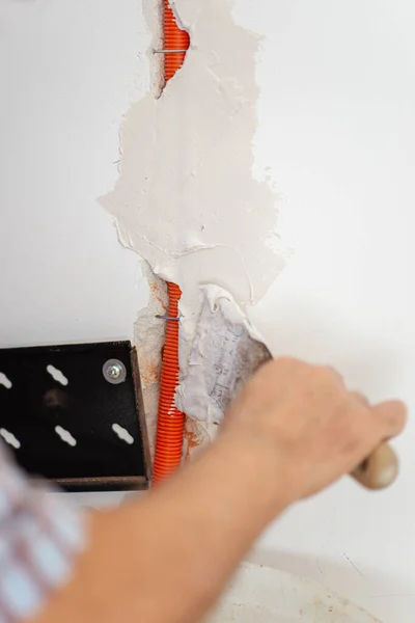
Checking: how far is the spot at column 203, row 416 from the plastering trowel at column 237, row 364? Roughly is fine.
Roughly 6 cm.
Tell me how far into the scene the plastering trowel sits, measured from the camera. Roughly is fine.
Roughly 71 cm.
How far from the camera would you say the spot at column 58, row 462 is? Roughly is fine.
Roughly 76 cm.
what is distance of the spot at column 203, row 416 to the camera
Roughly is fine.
Roughly 74 cm.
